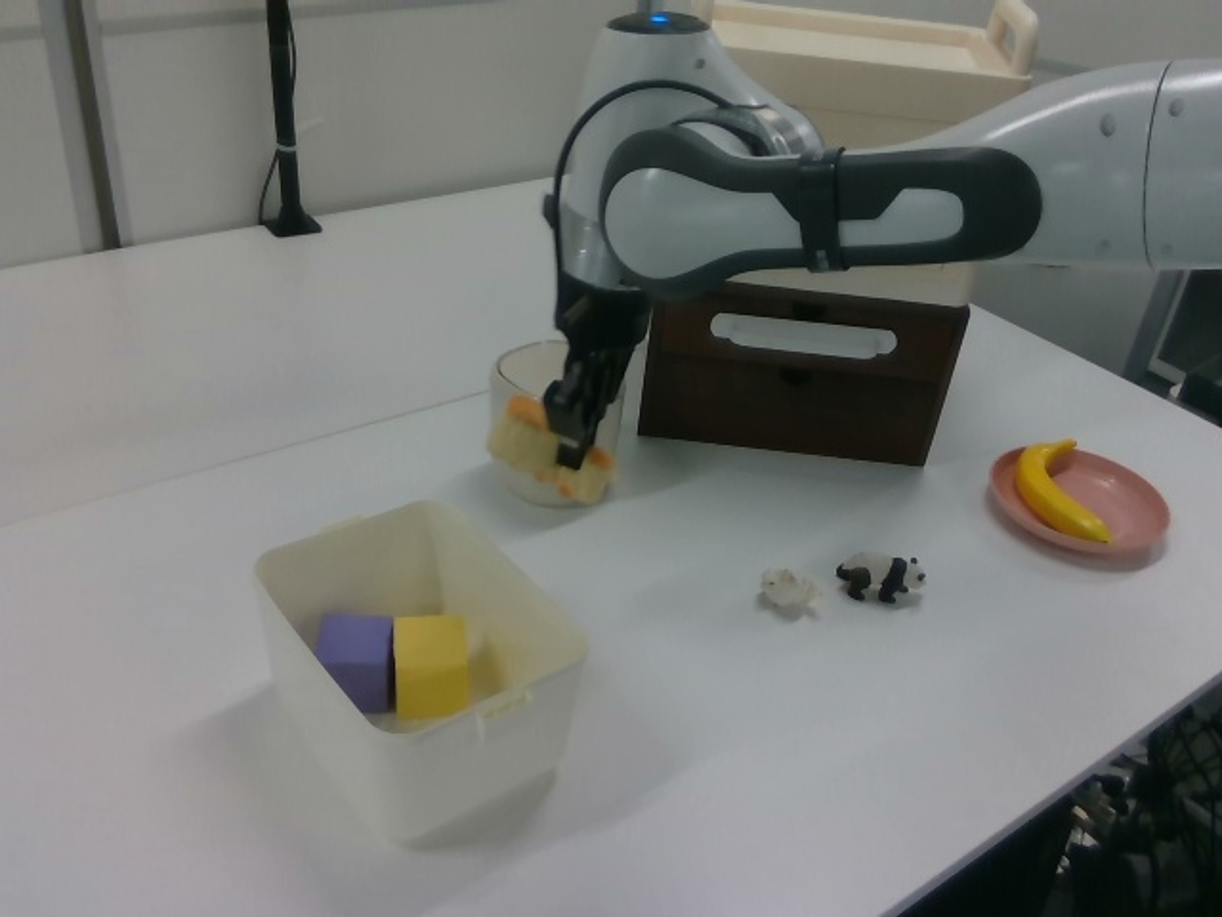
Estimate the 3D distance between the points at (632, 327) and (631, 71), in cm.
19.3
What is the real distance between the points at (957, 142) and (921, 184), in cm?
3.0
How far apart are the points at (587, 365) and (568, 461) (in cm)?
10.7
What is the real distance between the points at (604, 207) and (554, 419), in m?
0.238
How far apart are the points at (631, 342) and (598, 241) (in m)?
0.093
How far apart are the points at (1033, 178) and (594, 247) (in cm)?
31.6
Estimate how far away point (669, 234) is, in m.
0.680
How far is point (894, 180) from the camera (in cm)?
62.2
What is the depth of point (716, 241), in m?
0.675
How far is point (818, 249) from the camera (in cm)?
65.6
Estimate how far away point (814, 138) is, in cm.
76.3
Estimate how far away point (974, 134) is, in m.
0.618
